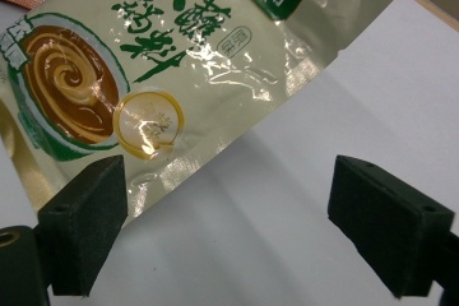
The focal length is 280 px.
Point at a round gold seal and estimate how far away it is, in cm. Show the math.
Location: (148, 125)
Edges: (114, 126), (182, 126)
Size in the image = 182 - 114 = 68 px
Actual size ≈ 3.1 cm
Distance = focal length · actual size / size in the image = 280 · 3.1 / 68 = 12.8 cm
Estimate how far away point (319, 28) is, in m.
0.120
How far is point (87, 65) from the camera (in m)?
0.126
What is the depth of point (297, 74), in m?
0.121
